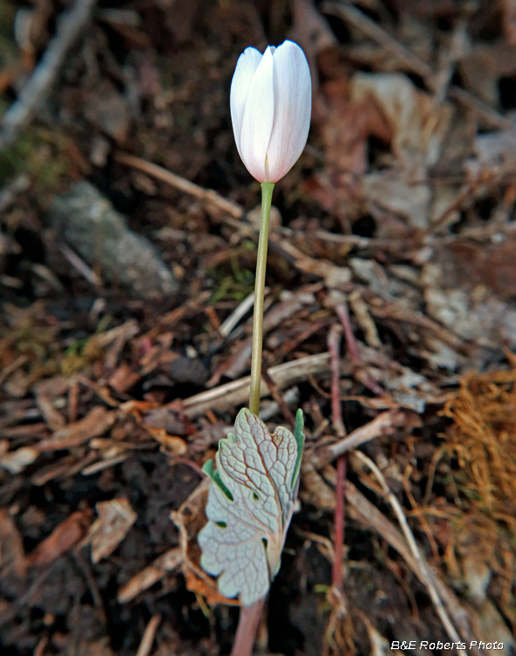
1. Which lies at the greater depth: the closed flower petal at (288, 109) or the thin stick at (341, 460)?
That would be the thin stick.
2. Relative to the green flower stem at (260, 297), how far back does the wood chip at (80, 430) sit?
Around 4.4 cm deeper.
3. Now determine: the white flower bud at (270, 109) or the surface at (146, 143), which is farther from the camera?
Probably the surface at (146, 143).
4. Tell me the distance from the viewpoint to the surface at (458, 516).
Around 15.9 cm.
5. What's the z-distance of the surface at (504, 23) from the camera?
Looks like 24.1 cm.
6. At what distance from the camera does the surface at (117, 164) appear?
That's 24.0 cm.
